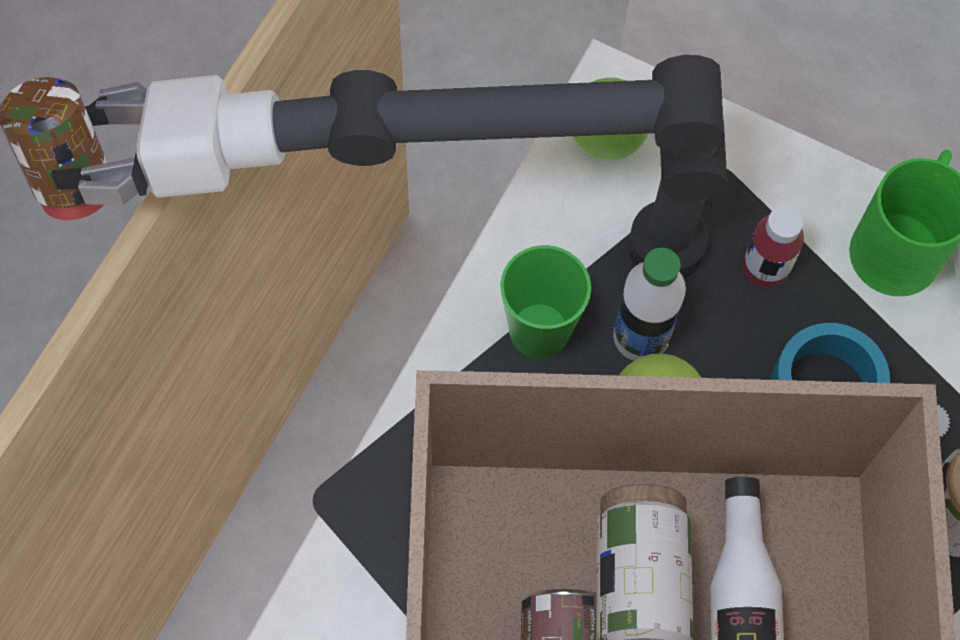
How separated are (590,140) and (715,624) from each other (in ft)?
1.507

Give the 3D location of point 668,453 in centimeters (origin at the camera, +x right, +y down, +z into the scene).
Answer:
(16.1, 11.4, 145.9)

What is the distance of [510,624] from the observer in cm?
145.7

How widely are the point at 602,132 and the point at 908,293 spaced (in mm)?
399

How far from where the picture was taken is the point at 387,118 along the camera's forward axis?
1361 mm

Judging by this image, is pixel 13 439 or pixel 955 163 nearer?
pixel 13 439

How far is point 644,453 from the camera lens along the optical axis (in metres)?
1.460

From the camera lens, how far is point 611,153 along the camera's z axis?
1.586 m

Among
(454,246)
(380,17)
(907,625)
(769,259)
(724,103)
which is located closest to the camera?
(907,625)

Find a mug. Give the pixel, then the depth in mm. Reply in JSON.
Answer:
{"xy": [916, 215], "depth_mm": 1599}

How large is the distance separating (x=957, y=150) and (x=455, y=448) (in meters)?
0.674

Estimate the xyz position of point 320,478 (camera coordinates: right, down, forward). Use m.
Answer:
(-0.204, 0.203, 2.180)

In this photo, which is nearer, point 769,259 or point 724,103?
point 769,259

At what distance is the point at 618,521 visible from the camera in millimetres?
1381

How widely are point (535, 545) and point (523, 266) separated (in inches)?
9.59

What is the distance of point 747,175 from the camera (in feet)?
5.331

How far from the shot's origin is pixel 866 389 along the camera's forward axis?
4.301 feet

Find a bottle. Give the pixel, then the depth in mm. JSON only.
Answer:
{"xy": [774, 247], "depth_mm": 1511}

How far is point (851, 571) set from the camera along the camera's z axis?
148.0 centimetres
